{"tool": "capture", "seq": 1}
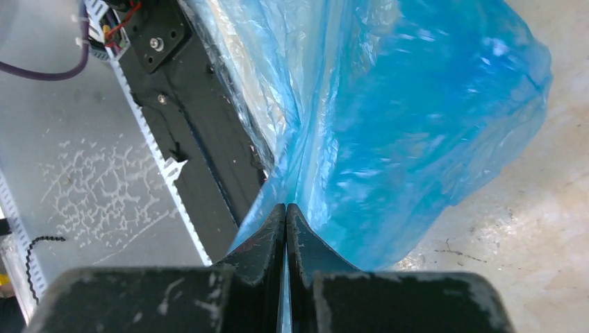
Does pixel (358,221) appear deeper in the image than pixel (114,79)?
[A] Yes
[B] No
[B]

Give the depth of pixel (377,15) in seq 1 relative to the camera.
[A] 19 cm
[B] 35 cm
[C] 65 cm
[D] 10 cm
[A]

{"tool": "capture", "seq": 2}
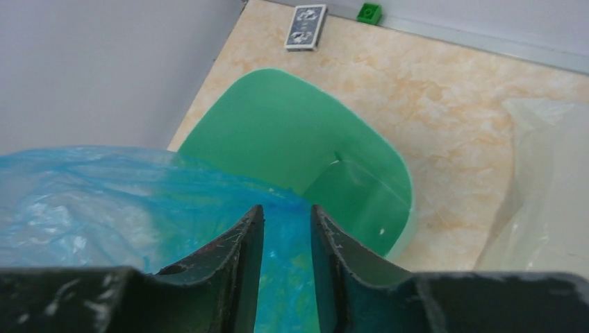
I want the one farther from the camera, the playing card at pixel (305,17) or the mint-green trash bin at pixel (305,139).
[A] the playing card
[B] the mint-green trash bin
[A]

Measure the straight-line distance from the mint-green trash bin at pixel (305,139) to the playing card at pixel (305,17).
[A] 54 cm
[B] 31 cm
[B]

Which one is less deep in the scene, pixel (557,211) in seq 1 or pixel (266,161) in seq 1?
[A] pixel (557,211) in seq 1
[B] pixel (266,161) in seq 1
[A]

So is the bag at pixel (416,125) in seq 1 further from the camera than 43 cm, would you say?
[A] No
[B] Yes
[A]

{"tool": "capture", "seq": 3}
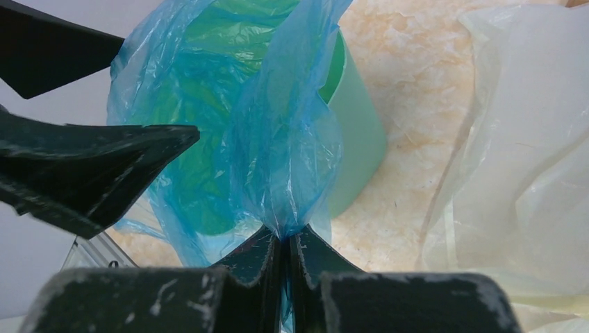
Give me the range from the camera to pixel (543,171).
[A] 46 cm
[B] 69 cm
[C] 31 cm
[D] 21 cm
[C]

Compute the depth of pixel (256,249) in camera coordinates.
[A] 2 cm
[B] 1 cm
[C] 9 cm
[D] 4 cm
[C]

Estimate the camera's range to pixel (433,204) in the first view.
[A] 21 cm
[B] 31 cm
[A]

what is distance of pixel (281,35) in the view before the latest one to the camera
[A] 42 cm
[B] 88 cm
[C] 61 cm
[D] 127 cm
[C]

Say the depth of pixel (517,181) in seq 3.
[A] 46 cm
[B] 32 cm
[B]

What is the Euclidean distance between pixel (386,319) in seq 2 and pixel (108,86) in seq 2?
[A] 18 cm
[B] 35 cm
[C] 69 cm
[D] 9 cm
[C]

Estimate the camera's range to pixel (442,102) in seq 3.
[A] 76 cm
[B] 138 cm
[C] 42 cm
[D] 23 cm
[C]

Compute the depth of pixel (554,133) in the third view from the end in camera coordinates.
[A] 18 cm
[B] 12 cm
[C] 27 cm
[A]

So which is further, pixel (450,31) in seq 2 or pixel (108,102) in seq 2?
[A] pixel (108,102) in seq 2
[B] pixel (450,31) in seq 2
[A]

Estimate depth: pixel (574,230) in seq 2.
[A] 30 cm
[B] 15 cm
[A]

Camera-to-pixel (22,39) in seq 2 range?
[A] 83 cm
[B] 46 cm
[B]

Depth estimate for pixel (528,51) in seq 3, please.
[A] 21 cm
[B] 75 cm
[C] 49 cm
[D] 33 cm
[D]

